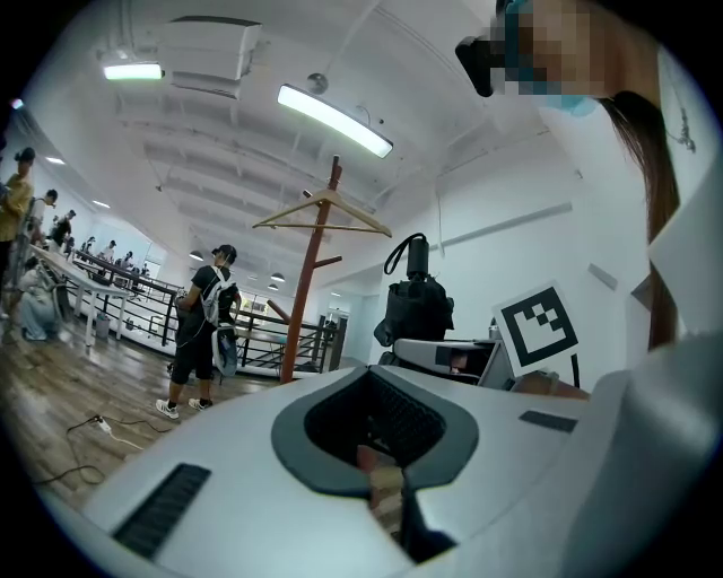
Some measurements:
farther of pixel column 498, row 362 and pixel column 411, row 215: pixel column 411, row 215
umbrella (x, y): column 415, row 304
estimated 3D distance, pixel column 415, row 164 to the coat stand at column 304, row 295 (m): 2.52
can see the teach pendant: No
pixel column 341, row 300 depth from viewpoint (m): 4.31
